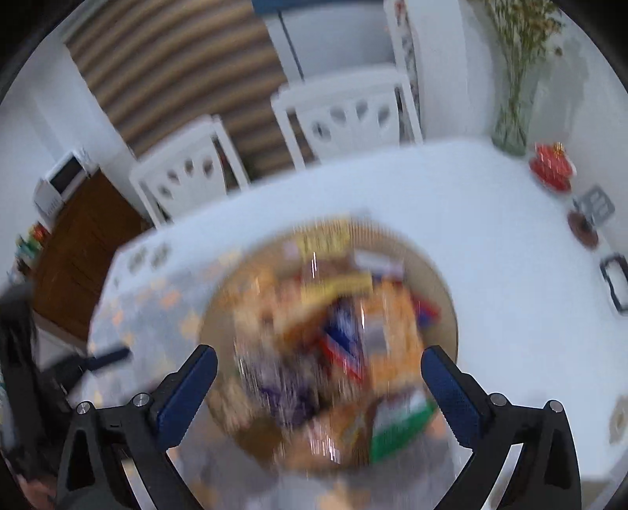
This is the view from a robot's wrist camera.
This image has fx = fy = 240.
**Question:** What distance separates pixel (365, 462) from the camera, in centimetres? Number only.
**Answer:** 13.8

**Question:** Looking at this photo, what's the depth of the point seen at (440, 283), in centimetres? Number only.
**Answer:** 20.4

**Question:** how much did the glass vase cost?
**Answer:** can't tell from the photo

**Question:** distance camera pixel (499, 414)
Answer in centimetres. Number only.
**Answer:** 5.0

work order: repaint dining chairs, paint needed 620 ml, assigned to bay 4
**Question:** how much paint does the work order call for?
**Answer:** 620 ml

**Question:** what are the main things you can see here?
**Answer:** white table, round basket of packaged food, white chairs, glass vase with flowers

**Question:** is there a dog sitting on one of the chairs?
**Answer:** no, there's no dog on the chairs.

